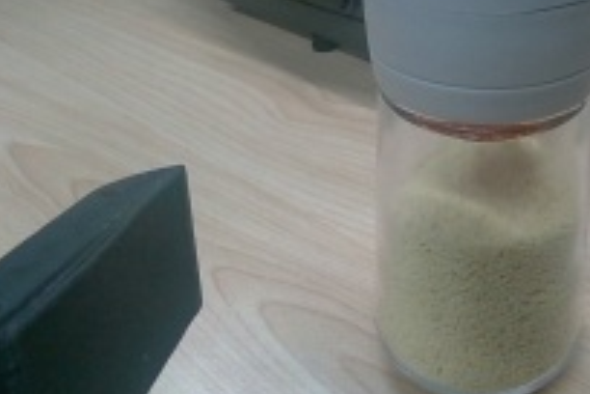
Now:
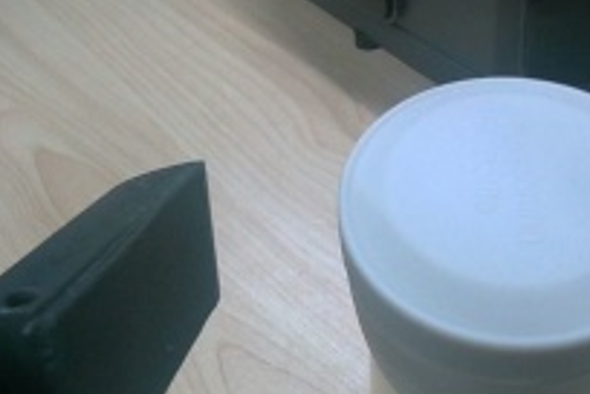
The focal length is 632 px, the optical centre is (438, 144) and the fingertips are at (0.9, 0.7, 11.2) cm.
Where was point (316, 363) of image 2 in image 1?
[311, 273]
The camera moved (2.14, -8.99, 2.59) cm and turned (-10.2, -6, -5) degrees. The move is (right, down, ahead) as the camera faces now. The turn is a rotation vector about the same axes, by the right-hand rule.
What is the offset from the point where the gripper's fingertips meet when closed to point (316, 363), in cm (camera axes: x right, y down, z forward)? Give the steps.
In image 1: (311, 273)
Lens distortion: small
Corrected for the turn = (311, 273) rotated by (10.2, 6, 5) degrees = (375, 149)
Parallax in y = 149 - 363 = -214 px
Pixels from centre = 149 - 144 = 5 px
Depth = (focal length * move down - pixels from centre * move ahead) / parallax = (632 * (-8.99) - 5 * 2.59) / (-214) = (-5681.68 - 12.95) / (-214) = -5694.63 / (-214) = 26.6 cm
Right of the camera = (x - centre x) * depth / focal length = (316 - 438) * 26.6 / 632 = -5.1 cm
Down from the camera = (y - centre y) * depth / focal length = (363 - 144) * 26.6 / 632 = 9.2 cm
From the fingertips = (right, down, depth) - fingertips = (-5.1, 9.2, 26.6) - (0.9, 0.7, 11.2) = (-6.0, 8.5, 15.4) cm
Between the fingers? no
